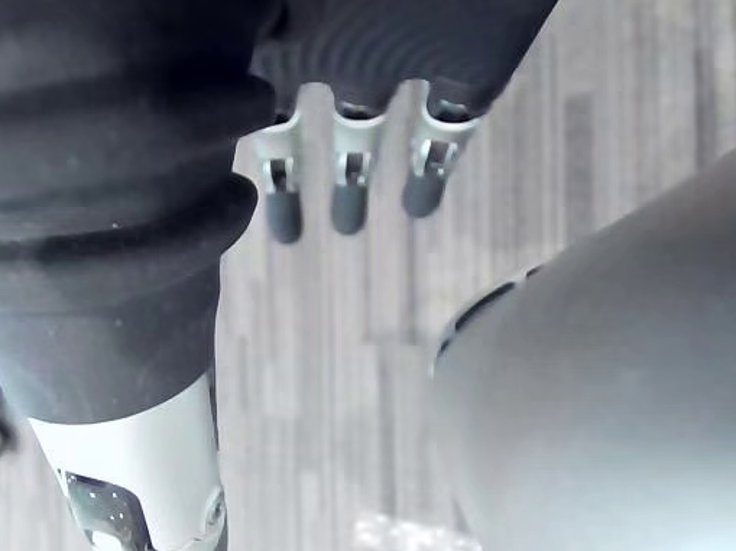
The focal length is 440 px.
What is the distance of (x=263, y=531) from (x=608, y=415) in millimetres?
833

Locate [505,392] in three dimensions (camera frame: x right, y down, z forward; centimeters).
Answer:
(4.9, 4.2, 16.0)

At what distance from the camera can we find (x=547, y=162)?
598 millimetres

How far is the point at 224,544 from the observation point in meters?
0.103

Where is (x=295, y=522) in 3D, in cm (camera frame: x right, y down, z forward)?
(-12.8, 43.8, 74.9)

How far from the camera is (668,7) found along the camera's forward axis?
0.557 meters

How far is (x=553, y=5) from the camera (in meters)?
0.092

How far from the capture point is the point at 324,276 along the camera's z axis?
75.1 cm

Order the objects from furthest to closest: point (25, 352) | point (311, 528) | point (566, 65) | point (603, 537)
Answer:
point (311, 528)
point (566, 65)
point (603, 537)
point (25, 352)

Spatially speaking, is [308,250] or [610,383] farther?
[308,250]

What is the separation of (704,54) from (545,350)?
0.579 metres

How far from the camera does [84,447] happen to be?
0.058m

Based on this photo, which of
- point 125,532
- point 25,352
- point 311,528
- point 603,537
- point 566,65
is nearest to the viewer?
point 25,352

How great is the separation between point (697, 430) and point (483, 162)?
575 mm

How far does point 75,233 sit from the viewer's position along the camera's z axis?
44mm

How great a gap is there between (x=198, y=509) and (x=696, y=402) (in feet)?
0.350

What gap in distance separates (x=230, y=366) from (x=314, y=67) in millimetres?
826

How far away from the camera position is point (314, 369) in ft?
2.459

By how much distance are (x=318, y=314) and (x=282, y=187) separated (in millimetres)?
581

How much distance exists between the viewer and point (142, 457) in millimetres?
64

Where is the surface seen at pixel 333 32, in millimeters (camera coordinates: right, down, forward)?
(-6, -40, 73)

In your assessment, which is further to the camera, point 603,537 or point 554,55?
point 554,55
